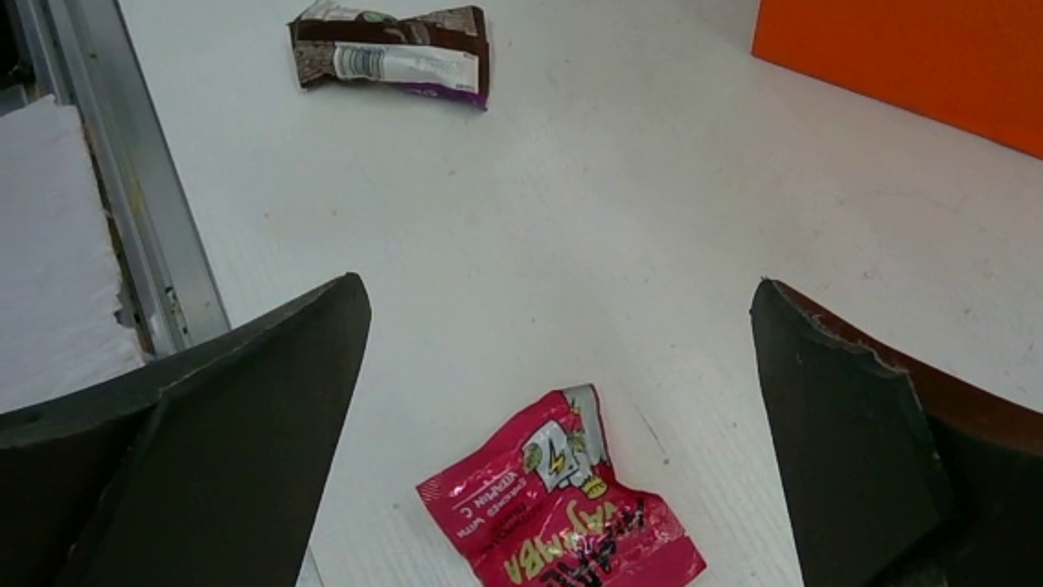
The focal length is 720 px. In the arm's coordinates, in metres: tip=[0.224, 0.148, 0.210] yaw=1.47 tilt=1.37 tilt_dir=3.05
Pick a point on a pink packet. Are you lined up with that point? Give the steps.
Pink packet: pixel (578, 554)
Where the gripper would land if it went straight down: (596, 450)
Error right in the picture ≈ -0.007 m
Error up in the picture ≈ -0.041 m
Picture right, in the arm's axes = (cos(yaw), sin(yaw)) = (cos(1.47), sin(1.47)) = (0.101, 0.995)
Picture up, in the arm's axes = (-sin(yaw), cos(yaw)) = (-0.995, 0.101)
Move = error right × picture right + error up × picture up = -0.007 × (0.101, 0.995) + (-0.041) × (-0.995, 0.101) = (0.040, -0.011) m
New position = tip + move = (0.224, 0.148) + (0.040, -0.011) = (0.264, 0.137) m
Distance to move = √(0.040² + (-0.011)²) = 0.041 m
Lined up (within 0.02 m)? 0.041 ≥ 0.02, so no
